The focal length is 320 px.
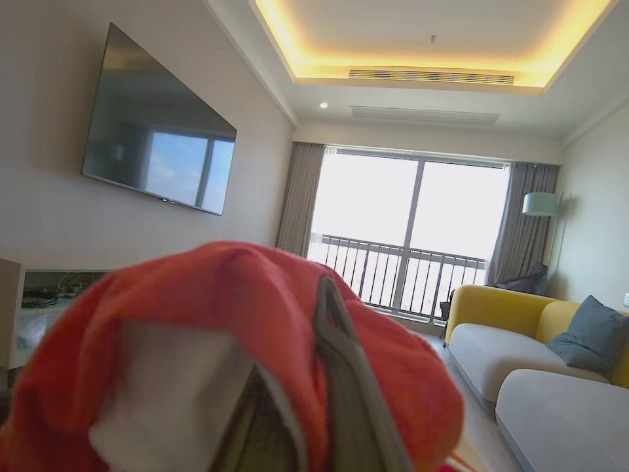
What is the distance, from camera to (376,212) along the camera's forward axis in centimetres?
388.1

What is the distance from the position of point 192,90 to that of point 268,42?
96.2cm

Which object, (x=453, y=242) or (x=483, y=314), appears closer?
(x=483, y=314)

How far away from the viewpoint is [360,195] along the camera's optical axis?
3.952m

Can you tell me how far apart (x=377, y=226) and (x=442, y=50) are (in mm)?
1885

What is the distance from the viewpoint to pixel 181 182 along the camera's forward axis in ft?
6.867

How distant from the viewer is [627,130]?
2.292 metres

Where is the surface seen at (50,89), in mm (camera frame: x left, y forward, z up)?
(1140, 1356, 634)

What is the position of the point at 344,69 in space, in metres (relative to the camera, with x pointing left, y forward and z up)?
(-0.290, 3.159, 1.613)

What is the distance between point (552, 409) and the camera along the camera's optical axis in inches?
42.06

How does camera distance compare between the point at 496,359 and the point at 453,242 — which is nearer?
the point at 496,359

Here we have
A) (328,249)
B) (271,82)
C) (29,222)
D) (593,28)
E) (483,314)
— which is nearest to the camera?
(29,222)

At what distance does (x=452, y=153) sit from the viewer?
3.515 meters

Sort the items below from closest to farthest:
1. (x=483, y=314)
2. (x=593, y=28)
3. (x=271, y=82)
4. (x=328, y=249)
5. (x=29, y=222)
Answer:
(x=29, y=222)
(x=593, y=28)
(x=483, y=314)
(x=271, y=82)
(x=328, y=249)

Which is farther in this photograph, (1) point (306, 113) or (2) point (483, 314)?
(1) point (306, 113)

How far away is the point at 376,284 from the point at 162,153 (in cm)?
270.1

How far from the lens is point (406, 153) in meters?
3.712

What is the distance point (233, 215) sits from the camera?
2899 millimetres

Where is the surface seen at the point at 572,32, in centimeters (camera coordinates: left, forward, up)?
(-177.4, 218.6, 140.1)

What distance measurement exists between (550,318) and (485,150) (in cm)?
188.8

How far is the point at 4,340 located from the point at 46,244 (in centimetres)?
55.5

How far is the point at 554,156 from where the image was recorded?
127.93 inches

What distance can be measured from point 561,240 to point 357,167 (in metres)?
2.194
